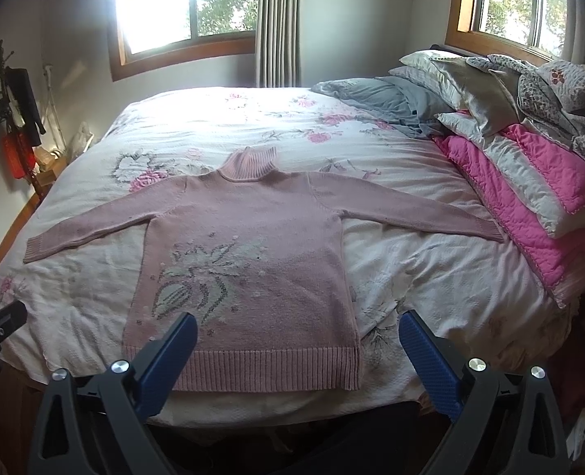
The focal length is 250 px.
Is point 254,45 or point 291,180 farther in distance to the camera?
point 254,45

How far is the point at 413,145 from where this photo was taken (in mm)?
776

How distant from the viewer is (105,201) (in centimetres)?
56.0

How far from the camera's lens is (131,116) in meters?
1.015

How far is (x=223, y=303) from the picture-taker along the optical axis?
0.435 meters

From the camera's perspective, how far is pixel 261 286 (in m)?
0.455

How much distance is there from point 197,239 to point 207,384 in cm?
30.4

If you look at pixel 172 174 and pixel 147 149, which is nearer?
pixel 172 174

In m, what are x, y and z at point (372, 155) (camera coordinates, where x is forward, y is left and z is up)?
(0.722, -0.245, 0.255)

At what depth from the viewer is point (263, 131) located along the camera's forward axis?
862mm

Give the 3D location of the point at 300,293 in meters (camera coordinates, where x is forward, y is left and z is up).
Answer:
(0.446, -0.014, -0.101)

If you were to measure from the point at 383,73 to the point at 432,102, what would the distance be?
4.363 ft

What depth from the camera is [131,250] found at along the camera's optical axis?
0.470 meters

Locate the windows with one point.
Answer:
(183, 7)

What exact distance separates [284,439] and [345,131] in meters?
0.987

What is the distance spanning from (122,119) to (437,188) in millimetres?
1523

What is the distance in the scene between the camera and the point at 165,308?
0.428 m

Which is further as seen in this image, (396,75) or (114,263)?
(396,75)
